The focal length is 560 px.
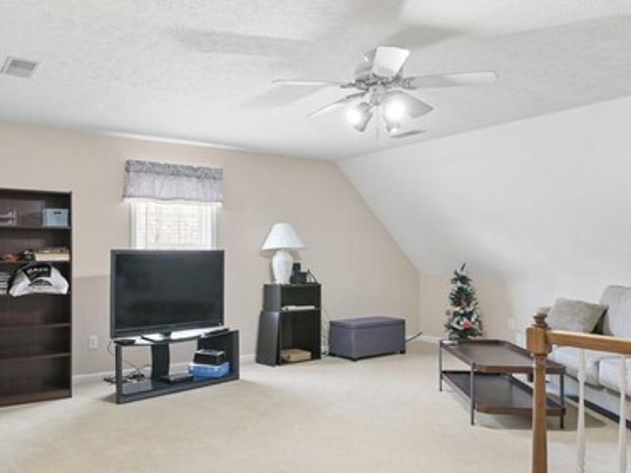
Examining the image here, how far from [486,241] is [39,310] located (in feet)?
16.4

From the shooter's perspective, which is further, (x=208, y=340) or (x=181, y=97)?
(x=208, y=340)

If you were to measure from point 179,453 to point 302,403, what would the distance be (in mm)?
1432

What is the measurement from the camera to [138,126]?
16.3 feet

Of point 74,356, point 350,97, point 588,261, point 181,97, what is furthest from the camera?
point 588,261

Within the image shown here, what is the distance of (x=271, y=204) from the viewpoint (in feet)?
21.5

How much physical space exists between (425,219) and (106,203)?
3.88 meters

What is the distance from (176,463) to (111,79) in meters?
2.50

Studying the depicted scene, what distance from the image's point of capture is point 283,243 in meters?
6.24

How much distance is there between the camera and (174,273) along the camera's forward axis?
16.8ft

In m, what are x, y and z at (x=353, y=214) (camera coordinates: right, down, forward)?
(0.47, -0.28, 7.45)

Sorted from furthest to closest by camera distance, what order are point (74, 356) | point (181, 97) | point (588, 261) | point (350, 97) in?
point (588, 261) > point (74, 356) > point (181, 97) > point (350, 97)

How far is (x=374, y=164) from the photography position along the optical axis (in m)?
6.85

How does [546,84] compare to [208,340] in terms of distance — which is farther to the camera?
[208,340]

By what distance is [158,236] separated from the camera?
5.62 metres

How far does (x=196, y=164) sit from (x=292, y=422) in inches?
117

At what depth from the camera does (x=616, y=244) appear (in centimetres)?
582

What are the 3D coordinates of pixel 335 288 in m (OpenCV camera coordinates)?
(0.23, 0.66, 7.17)

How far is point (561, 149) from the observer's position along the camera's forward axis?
5202 mm

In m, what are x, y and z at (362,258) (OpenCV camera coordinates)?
(0.58, 0.29, 7.49)

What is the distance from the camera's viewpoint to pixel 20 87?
146 inches

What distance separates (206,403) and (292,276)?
7.27 ft
